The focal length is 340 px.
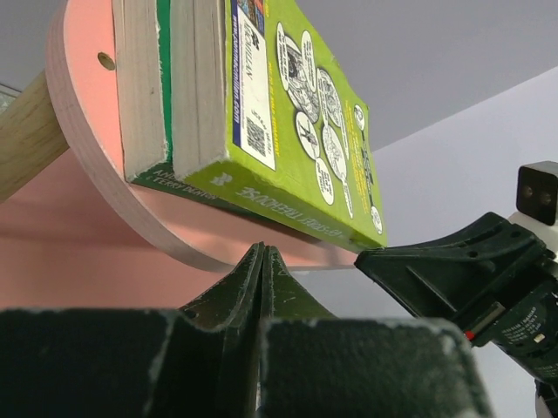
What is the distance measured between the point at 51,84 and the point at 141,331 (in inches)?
5.50

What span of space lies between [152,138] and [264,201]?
51mm

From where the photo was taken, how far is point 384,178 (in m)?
0.921

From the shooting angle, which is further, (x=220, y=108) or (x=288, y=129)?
(x=288, y=129)

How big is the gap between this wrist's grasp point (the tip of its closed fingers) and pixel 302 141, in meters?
0.059

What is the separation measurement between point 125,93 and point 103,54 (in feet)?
0.077

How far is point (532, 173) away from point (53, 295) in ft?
1.232

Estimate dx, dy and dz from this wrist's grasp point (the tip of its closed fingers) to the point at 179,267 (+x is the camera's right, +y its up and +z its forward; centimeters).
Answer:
(-10.1, -4.4, 21.9)

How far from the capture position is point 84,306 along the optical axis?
0.873ft

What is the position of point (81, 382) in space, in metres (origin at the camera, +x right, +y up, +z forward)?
(-0.017, -0.015, 0.030)

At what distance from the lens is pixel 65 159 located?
29.9 centimetres

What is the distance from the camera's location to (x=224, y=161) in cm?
11.2

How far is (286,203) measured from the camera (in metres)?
0.151

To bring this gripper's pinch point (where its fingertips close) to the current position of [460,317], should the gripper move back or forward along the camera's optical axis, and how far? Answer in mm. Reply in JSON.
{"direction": "forward", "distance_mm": 96}

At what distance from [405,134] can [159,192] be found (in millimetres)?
867

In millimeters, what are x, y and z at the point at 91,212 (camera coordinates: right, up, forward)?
(-166, -1, 302)

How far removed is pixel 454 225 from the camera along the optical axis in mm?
818

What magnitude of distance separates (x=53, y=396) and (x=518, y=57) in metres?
0.913

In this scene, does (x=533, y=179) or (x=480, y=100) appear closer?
(x=533, y=179)

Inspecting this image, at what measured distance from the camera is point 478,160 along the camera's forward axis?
0.813 metres

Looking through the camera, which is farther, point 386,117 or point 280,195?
point 386,117

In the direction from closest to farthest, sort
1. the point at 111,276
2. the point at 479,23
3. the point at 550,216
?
the point at 550,216, the point at 111,276, the point at 479,23

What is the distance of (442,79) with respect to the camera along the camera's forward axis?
714mm

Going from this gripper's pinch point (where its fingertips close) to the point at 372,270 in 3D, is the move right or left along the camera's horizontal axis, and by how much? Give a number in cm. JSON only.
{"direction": "right", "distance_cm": 7.6}

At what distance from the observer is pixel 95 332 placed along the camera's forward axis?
0.032m

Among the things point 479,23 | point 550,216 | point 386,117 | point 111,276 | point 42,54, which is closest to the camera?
point 550,216

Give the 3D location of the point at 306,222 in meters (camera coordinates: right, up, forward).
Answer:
(0.015, -0.006, 0.179)
